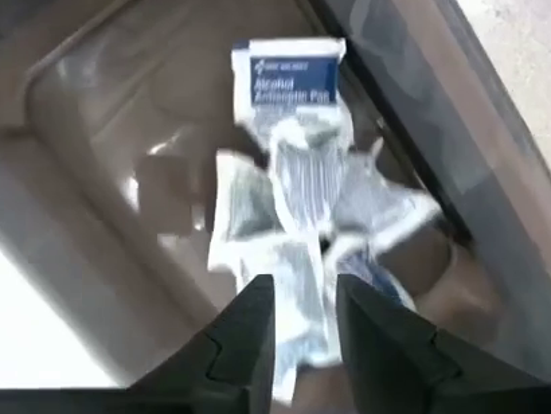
| gripper tip distance to the topmost packet near (289, 78) | 98 millimetres. |
